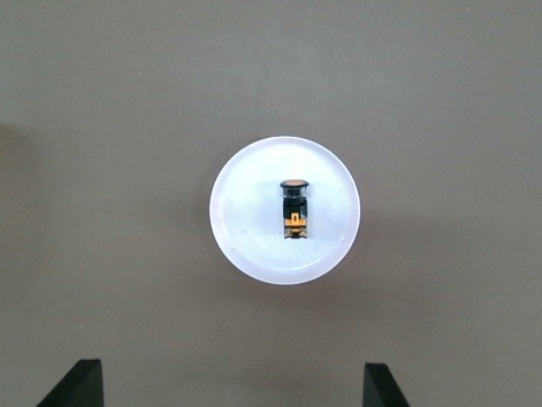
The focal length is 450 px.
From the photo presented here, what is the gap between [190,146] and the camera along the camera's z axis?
564mm

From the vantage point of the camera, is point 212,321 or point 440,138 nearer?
point 440,138

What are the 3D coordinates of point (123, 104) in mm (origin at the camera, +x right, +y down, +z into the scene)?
(-186, -126, 562)

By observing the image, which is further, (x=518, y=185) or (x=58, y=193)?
(x=58, y=193)

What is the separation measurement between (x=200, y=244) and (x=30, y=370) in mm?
317

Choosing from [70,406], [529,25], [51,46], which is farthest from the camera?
[51,46]

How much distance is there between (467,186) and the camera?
0.55m

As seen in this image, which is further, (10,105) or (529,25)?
(10,105)

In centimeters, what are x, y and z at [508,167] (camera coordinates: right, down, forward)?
(28.8, -4.4, 54.2)

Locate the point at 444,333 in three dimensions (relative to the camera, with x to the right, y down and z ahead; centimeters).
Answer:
(22.6, 17.0, 57.6)

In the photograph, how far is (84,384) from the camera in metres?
0.13

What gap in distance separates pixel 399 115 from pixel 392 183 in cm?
8.3

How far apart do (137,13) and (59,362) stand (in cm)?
48.5

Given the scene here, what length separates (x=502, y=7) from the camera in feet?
1.70

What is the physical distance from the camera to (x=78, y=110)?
0.57 metres

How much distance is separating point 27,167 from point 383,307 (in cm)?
50.4

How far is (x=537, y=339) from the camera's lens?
0.57 metres

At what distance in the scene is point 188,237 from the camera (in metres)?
0.58

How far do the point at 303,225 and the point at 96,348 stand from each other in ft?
1.12

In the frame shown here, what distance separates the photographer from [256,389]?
0.60 meters

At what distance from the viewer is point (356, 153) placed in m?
0.55

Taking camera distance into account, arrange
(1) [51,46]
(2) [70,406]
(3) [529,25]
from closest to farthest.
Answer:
(2) [70,406], (3) [529,25], (1) [51,46]

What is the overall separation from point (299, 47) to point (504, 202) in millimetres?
314
